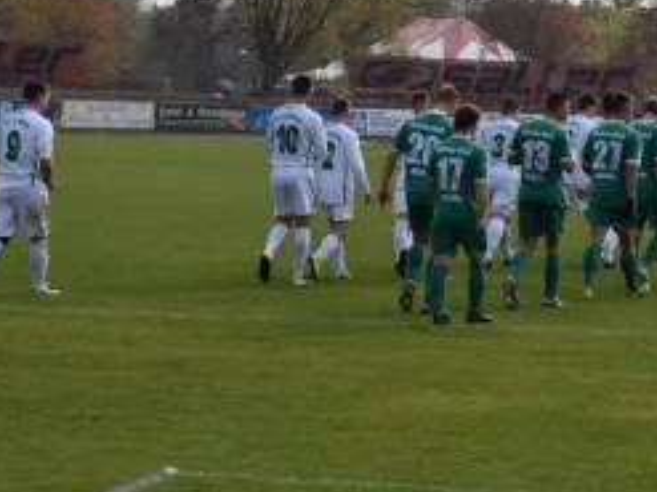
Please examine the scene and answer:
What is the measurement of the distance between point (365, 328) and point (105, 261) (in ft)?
21.6

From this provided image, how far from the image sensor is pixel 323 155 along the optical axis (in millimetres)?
21020

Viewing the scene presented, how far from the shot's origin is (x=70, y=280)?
20.8m

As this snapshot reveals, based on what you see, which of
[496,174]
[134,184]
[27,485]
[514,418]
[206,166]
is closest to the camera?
[27,485]

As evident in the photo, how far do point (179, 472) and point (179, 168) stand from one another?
37.0 meters

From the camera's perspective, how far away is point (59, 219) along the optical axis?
2981 centimetres

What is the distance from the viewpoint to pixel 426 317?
18002 millimetres

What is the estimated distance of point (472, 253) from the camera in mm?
17247

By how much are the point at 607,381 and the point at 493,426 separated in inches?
88.4

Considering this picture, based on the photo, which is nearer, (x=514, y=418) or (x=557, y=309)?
(x=514, y=418)

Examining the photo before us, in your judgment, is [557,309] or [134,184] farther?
[134,184]

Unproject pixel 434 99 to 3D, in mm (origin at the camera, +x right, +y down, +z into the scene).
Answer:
(1110, -1527, 21236)

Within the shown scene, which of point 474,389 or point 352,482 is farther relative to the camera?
point 474,389

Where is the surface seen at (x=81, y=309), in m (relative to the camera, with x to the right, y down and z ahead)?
(-2.17, 0.56, 18.06)

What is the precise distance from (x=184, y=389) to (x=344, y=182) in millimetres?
8592

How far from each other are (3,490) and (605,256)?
628 inches

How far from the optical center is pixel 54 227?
28261 millimetres

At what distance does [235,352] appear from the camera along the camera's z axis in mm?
15316

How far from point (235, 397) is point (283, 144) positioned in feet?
26.2

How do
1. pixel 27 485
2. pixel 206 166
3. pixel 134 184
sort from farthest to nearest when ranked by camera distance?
pixel 206 166, pixel 134 184, pixel 27 485

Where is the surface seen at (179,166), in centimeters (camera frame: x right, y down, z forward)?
(-353, -190, 4868)

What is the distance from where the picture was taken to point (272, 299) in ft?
63.7

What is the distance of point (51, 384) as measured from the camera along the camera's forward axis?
13511 millimetres
